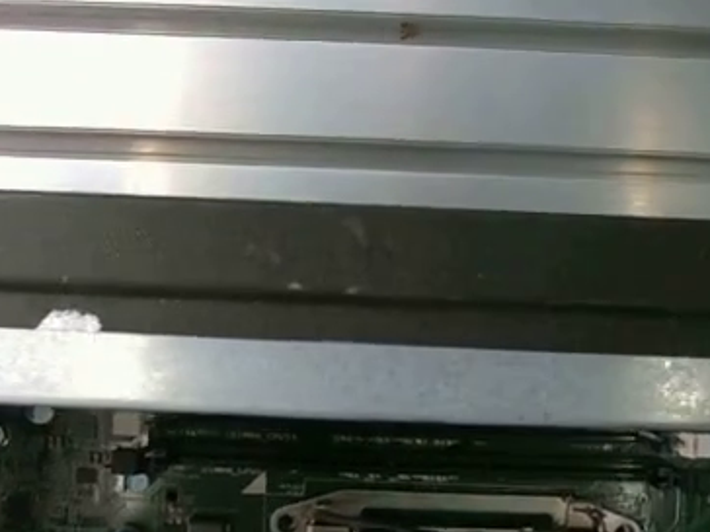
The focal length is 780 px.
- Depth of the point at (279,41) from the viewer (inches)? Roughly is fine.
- 10 in.
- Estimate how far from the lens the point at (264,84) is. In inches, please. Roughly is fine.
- 10 in.
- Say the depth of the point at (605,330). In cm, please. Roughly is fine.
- 7 cm.
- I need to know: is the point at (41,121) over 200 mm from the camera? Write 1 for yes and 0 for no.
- 1
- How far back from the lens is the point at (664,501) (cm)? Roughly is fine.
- 22 cm.
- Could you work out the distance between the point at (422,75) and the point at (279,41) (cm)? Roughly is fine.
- 5 cm.
